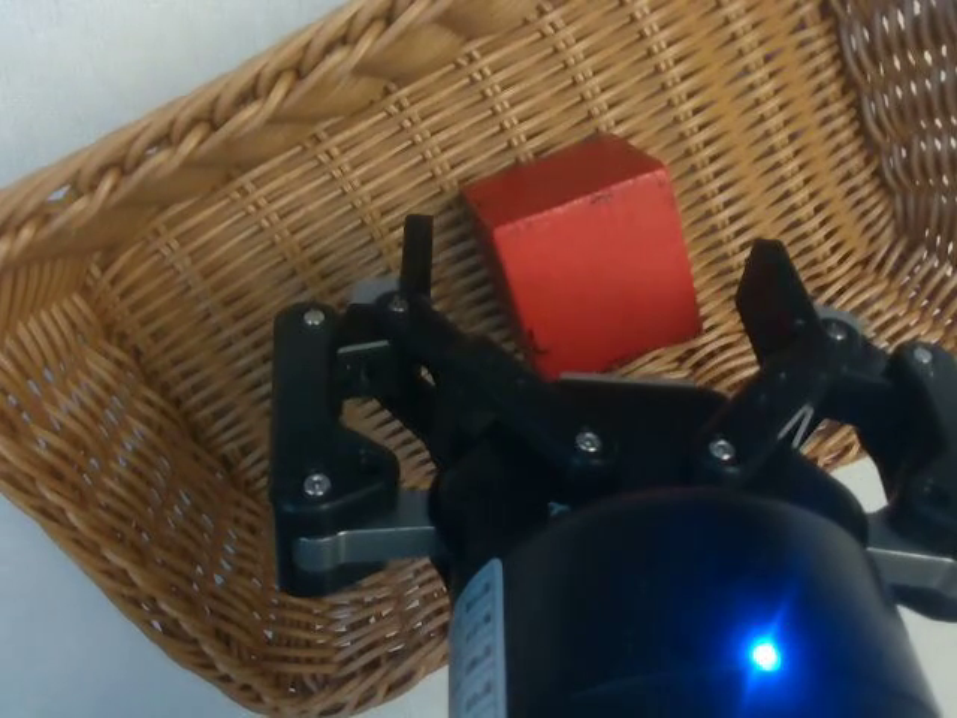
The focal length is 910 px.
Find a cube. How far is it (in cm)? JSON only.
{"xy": [586, 249], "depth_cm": 24.5}
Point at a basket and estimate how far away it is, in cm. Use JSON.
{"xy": [196, 150], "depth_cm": 22.2}
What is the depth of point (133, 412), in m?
0.29
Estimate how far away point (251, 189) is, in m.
0.28
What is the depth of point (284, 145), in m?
0.27
